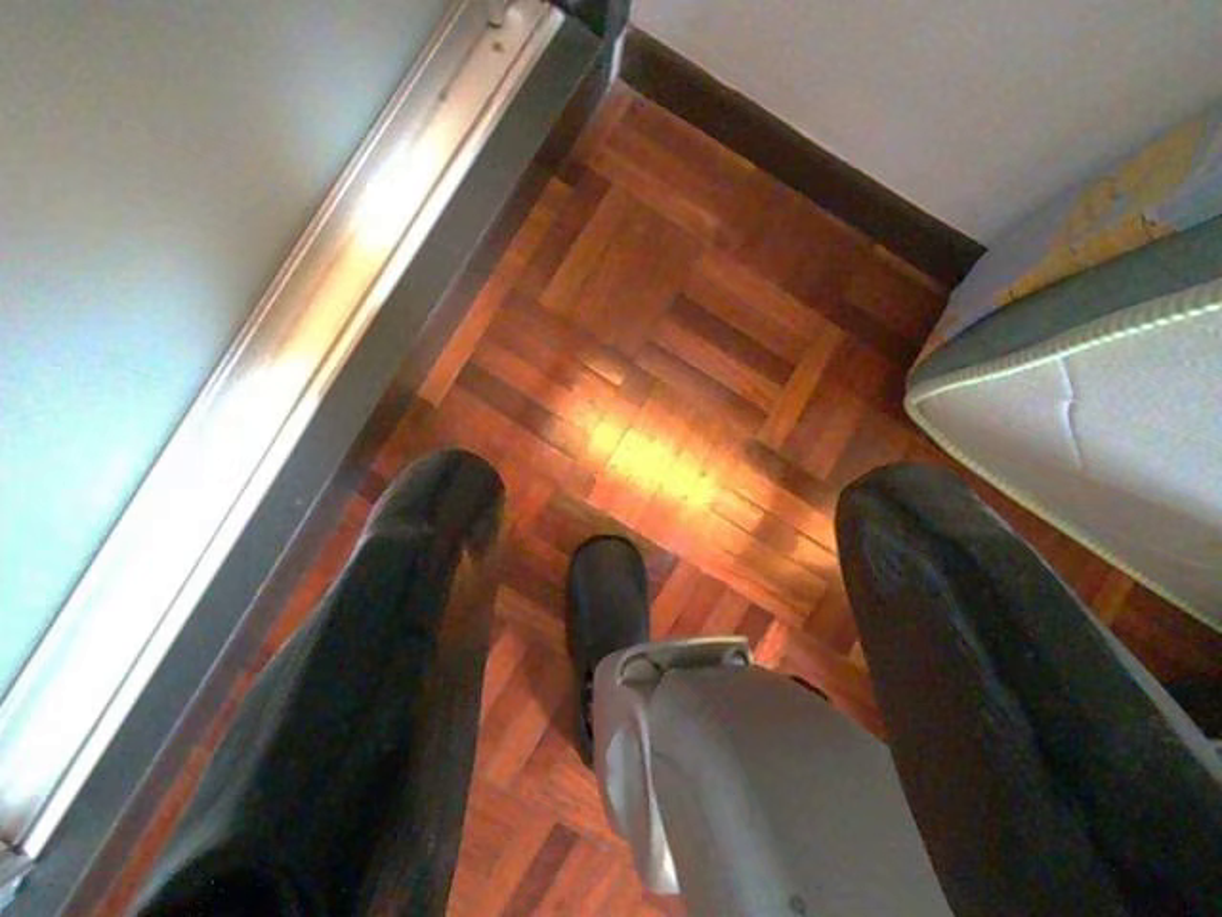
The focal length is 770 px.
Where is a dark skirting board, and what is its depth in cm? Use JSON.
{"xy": [802, 161], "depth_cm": 67.1}
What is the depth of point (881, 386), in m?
0.69
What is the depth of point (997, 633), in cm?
6.8
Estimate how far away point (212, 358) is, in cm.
47.3
